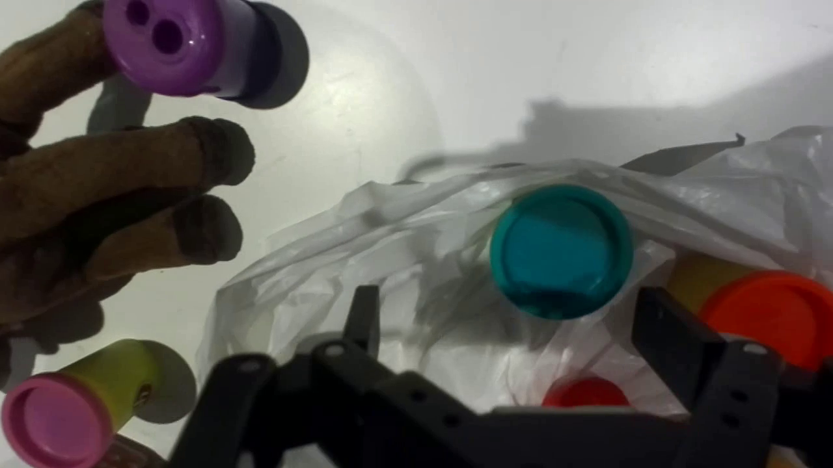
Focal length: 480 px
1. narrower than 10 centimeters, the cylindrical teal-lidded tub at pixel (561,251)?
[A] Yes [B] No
A
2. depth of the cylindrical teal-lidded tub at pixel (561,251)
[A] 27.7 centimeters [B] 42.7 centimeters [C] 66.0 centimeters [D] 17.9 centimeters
D
